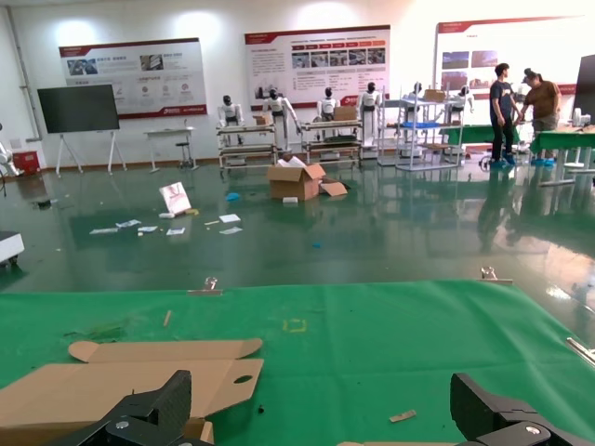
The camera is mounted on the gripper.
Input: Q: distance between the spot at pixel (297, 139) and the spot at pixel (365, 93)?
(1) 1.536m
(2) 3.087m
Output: 1
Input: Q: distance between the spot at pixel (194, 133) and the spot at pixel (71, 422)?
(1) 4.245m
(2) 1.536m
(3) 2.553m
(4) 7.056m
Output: 4
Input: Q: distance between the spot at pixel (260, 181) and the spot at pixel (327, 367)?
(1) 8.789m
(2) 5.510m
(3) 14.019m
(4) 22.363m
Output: 2
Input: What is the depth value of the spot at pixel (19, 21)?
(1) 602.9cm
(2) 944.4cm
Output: 1
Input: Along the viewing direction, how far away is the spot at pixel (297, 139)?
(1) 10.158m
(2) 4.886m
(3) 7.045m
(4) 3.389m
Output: 3
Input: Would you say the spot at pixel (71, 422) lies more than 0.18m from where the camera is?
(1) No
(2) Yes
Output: 2
